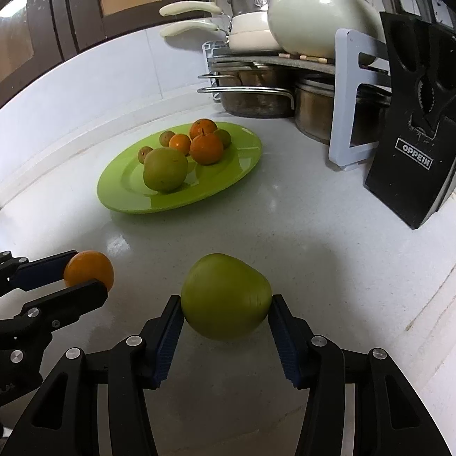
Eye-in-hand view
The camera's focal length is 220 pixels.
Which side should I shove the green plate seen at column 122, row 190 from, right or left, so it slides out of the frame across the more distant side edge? left
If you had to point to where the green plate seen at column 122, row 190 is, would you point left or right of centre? left
